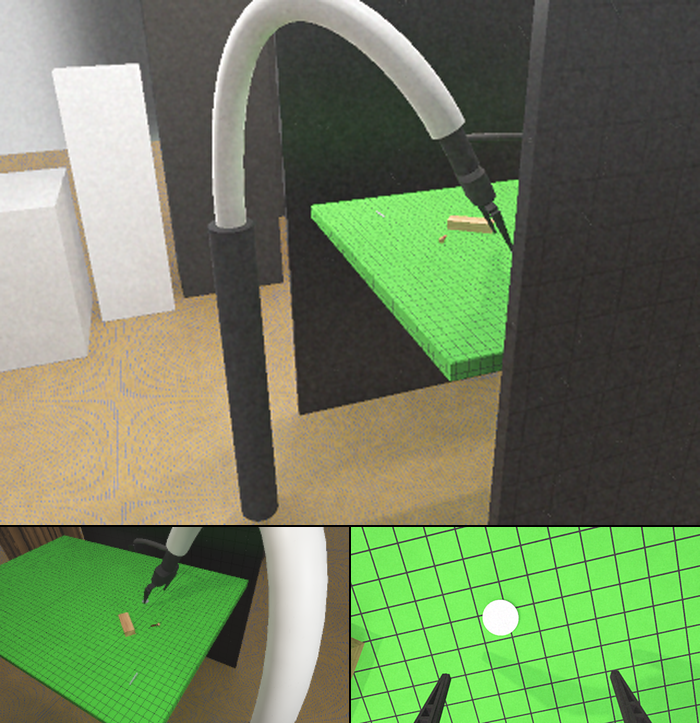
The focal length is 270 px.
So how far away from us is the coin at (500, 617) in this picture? 17.1 cm
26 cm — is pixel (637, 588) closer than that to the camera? yes
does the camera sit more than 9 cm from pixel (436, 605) yes
